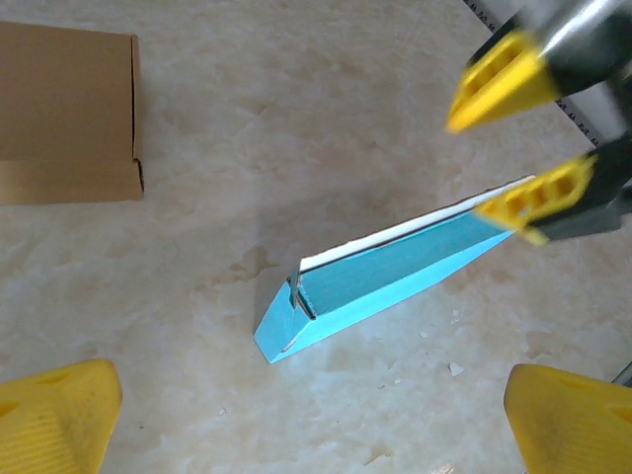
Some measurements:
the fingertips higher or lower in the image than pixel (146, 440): Higher
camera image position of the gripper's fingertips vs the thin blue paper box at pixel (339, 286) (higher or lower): Lower
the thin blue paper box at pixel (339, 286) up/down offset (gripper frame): Down: 51mm
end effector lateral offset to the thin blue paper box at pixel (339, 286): Right: 15mm
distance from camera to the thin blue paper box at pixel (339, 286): 226mm
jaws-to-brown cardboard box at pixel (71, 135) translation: Left: 194mm, up: 12mm and forward: 244mm
